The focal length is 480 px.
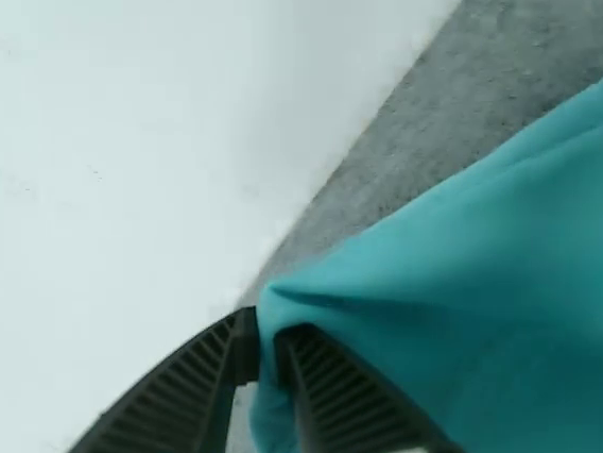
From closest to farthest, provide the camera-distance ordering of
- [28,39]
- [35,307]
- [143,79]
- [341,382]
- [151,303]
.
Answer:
[341,382]
[28,39]
[143,79]
[35,307]
[151,303]

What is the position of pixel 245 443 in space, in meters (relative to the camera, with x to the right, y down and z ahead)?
(-0.034, 0.132, 0.288)

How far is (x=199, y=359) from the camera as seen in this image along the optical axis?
0.105m

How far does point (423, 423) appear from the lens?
85 millimetres

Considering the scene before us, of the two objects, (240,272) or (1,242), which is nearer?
(1,242)

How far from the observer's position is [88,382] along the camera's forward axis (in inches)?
11.99

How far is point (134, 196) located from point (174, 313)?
0.306 ft

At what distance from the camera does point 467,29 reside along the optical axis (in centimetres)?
28.4

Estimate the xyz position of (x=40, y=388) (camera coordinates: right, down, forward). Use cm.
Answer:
(-15.9, 9.8, 28.7)

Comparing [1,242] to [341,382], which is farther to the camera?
[1,242]

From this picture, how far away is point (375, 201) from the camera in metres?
0.287

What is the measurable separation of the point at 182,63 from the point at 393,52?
0.437ft

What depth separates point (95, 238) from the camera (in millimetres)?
258

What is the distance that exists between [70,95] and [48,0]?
0.127 ft

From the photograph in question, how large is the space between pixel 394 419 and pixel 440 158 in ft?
0.667

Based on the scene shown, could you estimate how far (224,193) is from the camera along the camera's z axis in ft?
0.939

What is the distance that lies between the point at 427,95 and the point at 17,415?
313 millimetres

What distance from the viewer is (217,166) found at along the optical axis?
274 mm

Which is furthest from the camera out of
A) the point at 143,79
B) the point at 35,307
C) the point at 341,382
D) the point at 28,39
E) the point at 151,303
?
the point at 151,303

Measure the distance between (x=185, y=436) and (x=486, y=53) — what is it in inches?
10.25

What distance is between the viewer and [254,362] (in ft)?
0.393

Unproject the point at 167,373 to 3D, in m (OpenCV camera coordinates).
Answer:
(-0.028, 0.031, 0.100)

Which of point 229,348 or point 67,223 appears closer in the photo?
point 229,348
